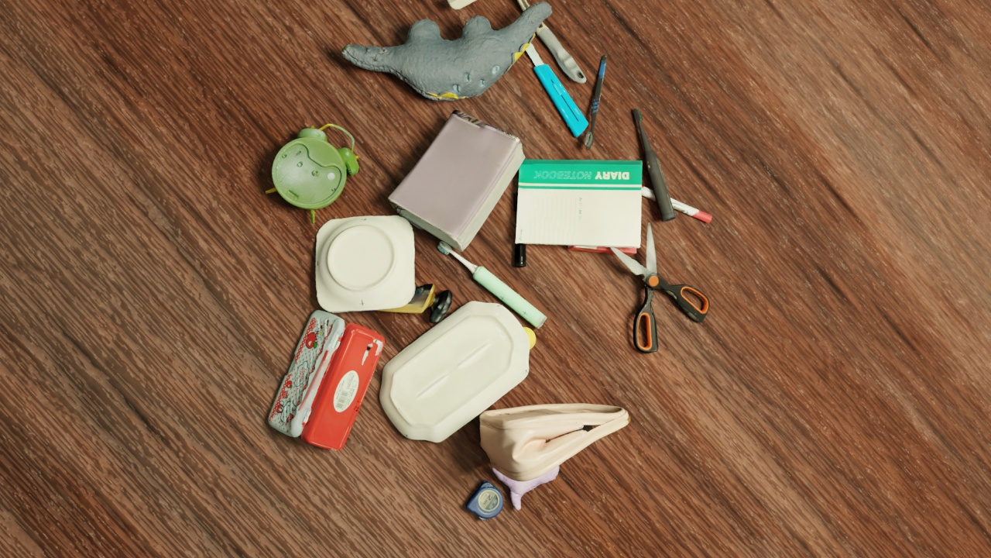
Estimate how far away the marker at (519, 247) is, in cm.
122.4
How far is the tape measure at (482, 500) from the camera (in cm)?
117.2
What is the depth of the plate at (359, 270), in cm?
115.0
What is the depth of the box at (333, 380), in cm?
114.6
